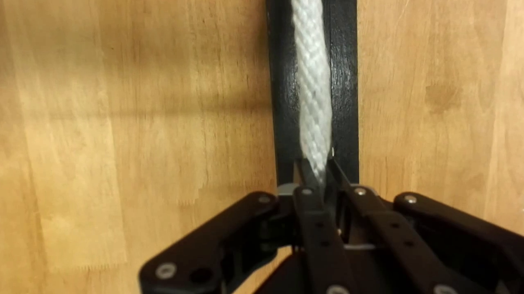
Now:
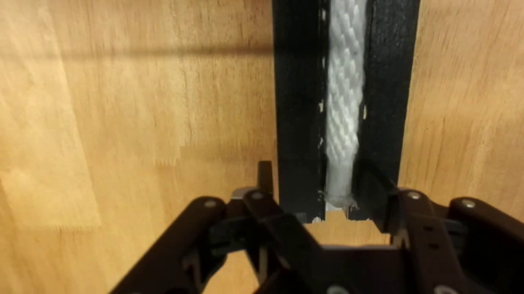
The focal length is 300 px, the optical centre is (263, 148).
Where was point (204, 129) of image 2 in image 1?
[218, 174]
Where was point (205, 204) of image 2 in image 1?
on the gripper
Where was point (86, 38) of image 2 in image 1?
[132, 111]
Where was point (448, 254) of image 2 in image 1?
on the gripper
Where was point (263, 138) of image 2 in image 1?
[262, 178]
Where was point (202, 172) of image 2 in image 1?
[215, 208]
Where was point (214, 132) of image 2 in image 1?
[225, 175]
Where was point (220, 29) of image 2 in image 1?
[231, 103]
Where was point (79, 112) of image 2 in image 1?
[119, 165]
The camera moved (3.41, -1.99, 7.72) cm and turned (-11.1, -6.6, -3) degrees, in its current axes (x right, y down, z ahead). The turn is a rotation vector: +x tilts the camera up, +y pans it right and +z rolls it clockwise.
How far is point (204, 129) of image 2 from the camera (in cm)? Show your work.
In image 1: (218, 174)
Lens distortion: small
Without the rotation = (218, 174) rotated by (11.1, 6.6, 3) degrees = (253, 114)
Parallax in x = 253 − 204 = 49 px
Pixels from centre = 253 − 263 = -10 px
Depth = (focal length × move right − pixels from centre × move ahead) / parallax = (300 × 3.41 − (-10) × 7.72) / 49 = (1023 − (-77.2)) / 49 = 1100.2 / 49 = 22.5 cm
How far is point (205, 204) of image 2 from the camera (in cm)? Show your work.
In image 1: it moves with the camera, so can't triangulate
Depth by eye ≈ 11.5 cm
